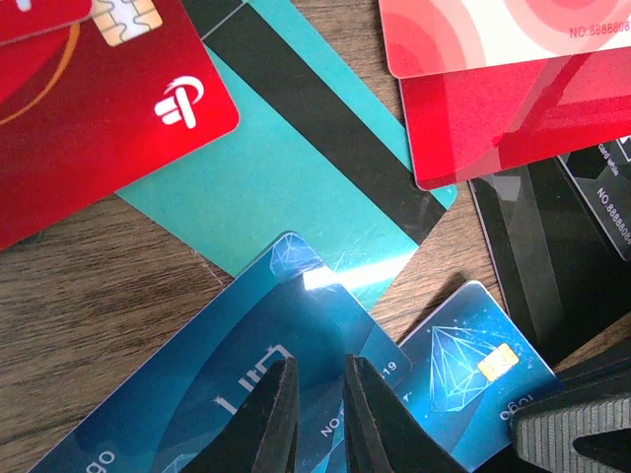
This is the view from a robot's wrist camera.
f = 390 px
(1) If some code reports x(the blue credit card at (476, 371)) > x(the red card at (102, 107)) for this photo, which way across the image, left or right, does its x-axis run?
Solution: Right
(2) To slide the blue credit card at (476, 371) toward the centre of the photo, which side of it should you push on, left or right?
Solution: Right
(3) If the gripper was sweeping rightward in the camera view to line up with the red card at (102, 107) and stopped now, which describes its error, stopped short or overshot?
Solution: Overshot
